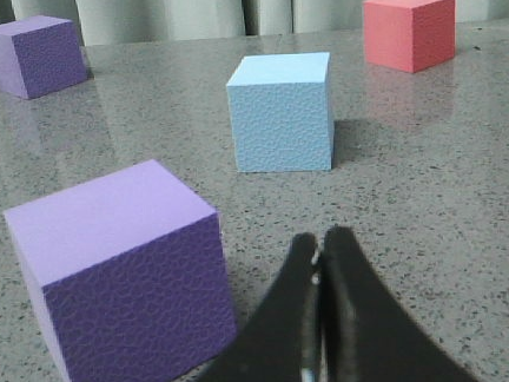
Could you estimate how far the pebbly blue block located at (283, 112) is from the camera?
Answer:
The camera is 35.2 centimetres from the pebbly blue block located at (283, 112).
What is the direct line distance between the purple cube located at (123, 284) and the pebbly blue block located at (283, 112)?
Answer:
The distance is about 17.2 centimetres.
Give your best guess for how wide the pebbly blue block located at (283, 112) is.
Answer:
It's about 6.2 centimetres across.
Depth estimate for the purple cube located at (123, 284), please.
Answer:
I'd estimate 19.7 centimetres.
